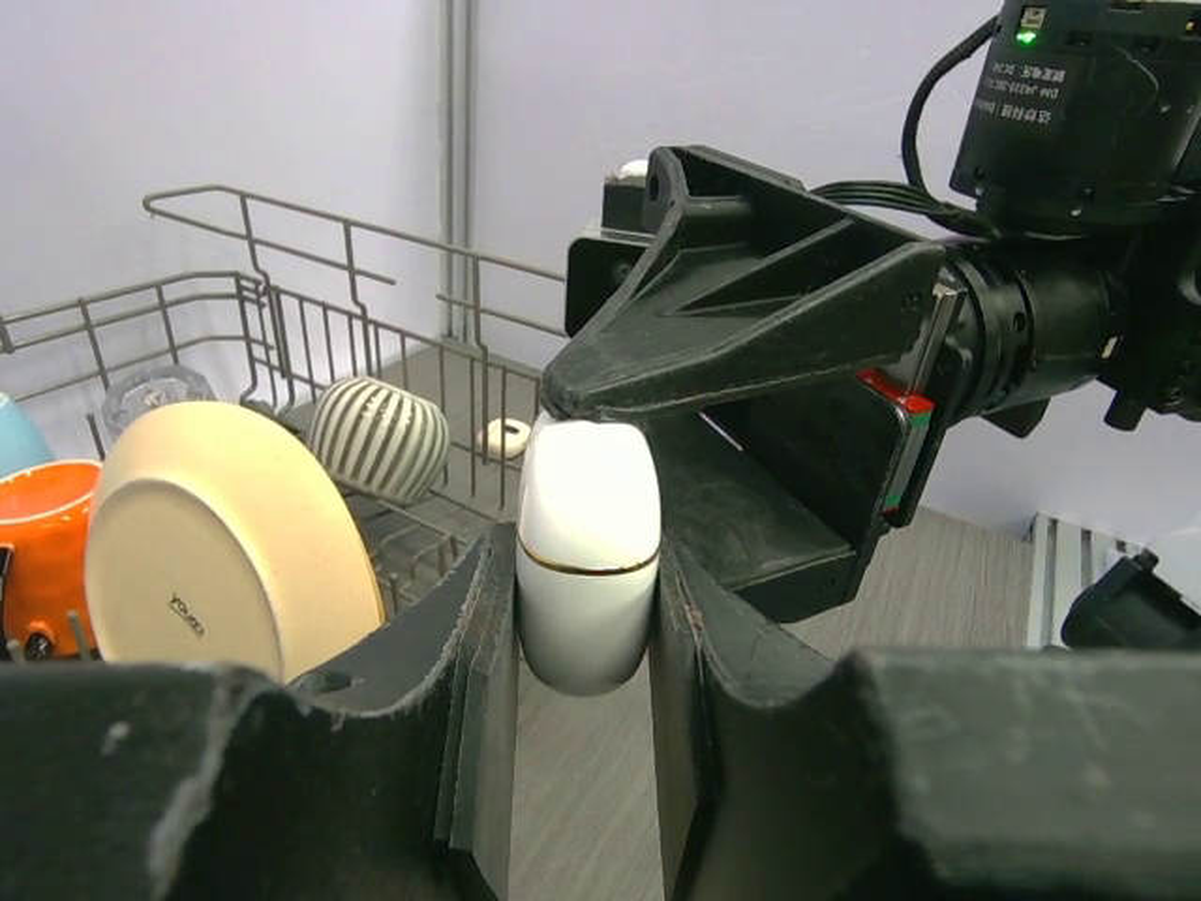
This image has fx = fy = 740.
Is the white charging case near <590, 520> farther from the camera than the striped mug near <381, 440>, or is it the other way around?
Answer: striped mug
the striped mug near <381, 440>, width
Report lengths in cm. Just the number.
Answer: 9.5
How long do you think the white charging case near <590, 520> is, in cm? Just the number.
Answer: 4.5
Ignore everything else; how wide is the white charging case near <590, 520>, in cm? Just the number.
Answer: 2.2
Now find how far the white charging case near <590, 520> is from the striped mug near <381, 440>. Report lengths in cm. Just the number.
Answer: 41.2
